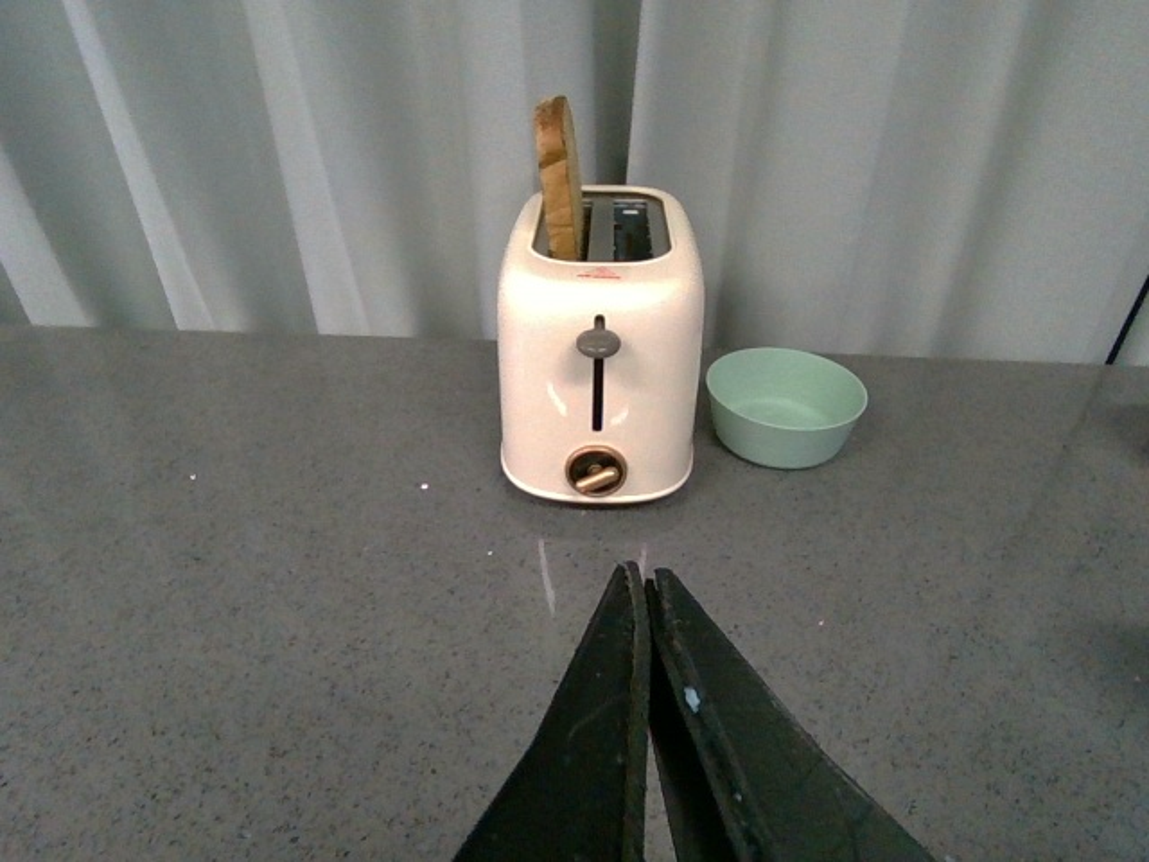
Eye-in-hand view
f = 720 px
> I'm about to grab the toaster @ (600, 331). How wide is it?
approx. 12.2 cm
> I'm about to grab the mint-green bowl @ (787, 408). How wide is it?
approx. 11.4 cm
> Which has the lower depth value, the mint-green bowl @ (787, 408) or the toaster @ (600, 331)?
the toaster
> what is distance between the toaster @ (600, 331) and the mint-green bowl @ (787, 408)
approx. 26.1 cm
